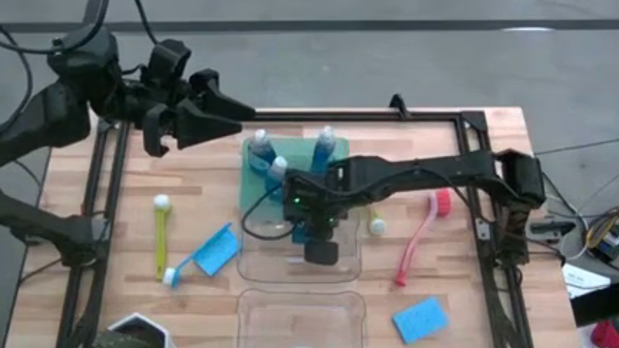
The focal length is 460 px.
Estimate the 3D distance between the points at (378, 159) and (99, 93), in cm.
42.1
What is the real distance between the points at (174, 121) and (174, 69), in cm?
7.1
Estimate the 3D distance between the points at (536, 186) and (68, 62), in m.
0.655
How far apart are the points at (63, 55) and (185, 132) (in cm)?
15.8
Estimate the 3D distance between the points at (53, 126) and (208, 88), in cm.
19.9
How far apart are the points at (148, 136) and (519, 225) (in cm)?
66.7
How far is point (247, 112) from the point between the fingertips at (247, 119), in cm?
2.5
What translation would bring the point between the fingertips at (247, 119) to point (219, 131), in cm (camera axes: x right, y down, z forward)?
-3.1, 1.7, -2.3
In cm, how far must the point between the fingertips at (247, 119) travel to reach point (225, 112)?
4.7
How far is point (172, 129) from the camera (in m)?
0.536
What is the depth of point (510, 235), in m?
0.866
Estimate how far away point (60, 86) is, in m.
0.587
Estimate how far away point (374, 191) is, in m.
0.714
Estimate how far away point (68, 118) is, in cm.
55.6
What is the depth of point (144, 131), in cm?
50.5
